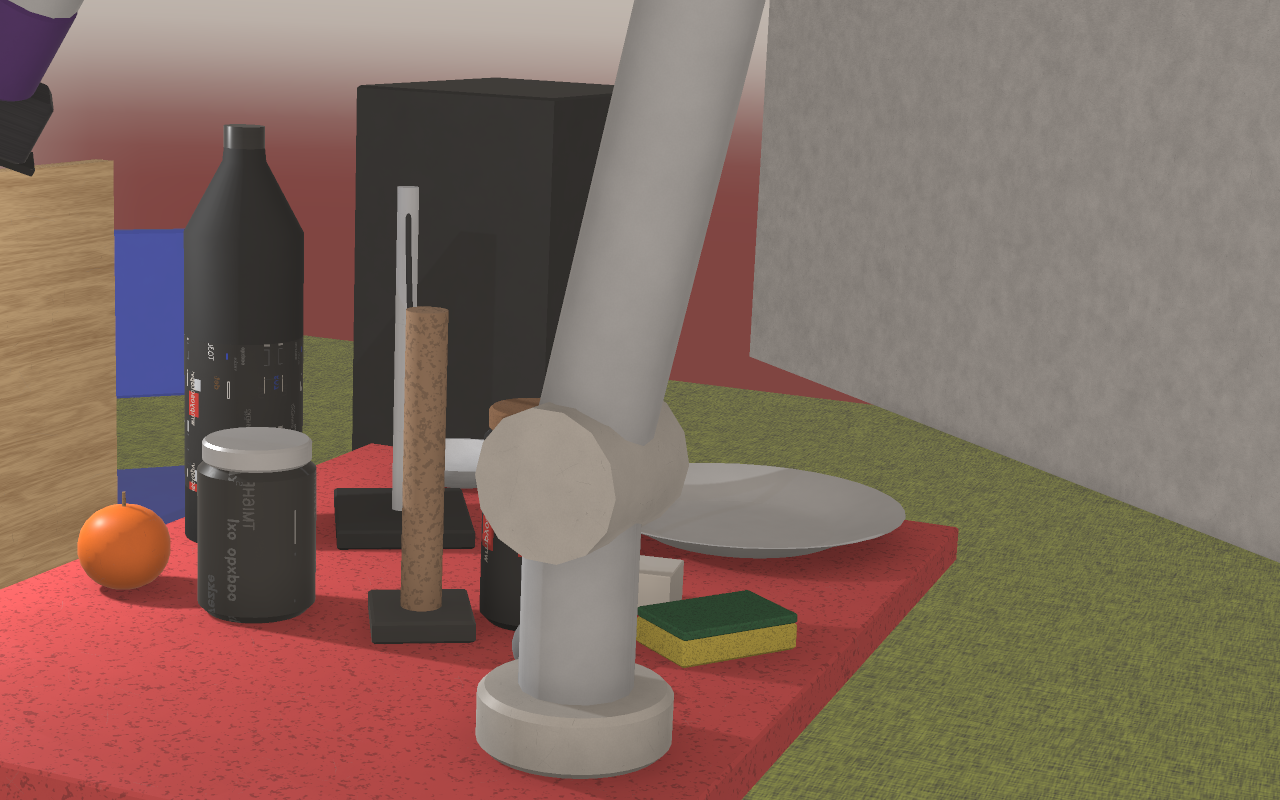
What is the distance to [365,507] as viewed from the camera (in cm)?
151.9

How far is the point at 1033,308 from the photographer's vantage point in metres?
5.37

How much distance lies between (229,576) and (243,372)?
20.2 cm

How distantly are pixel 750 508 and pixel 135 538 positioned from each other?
525mm

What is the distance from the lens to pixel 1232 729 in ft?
11.44

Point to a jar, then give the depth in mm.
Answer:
(256,524), 1263 mm

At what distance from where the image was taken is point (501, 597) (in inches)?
50.54

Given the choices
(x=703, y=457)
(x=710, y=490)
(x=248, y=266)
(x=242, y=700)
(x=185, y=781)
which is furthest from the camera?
(x=703, y=457)

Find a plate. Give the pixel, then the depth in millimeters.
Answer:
(771, 512), 1600 millimeters

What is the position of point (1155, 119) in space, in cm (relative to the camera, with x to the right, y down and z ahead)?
(130.0, -70.7, 487.9)

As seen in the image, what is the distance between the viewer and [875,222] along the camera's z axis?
6.08 metres

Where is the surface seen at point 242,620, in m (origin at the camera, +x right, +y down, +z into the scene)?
(-0.263, 0.146, 1.279)

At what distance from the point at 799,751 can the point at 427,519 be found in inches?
84.16

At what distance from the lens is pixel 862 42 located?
6092 mm

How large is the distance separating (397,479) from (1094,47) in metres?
3.95

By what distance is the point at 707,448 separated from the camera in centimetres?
545.2

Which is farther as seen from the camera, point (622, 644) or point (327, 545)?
point (327, 545)

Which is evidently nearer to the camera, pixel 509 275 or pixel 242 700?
pixel 242 700

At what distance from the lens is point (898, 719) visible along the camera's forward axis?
11.360ft
